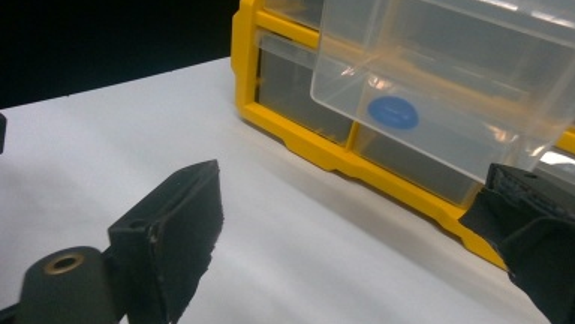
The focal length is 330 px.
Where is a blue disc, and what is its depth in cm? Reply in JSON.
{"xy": [391, 110], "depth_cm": 16.9}
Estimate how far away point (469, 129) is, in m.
0.154
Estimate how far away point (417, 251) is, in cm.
26.2
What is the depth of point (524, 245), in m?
0.077
